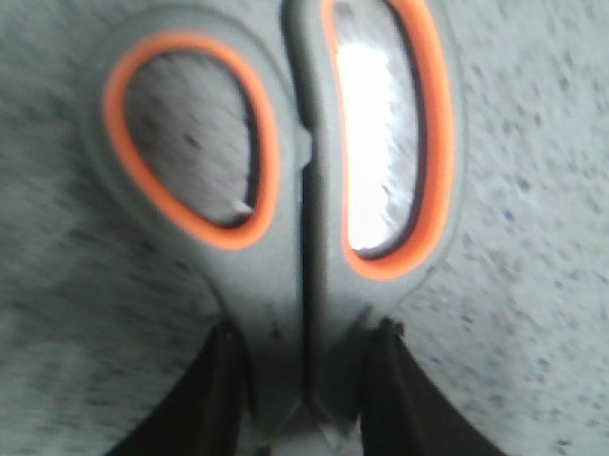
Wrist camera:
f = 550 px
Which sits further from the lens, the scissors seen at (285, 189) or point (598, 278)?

point (598, 278)

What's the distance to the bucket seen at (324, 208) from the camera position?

not found

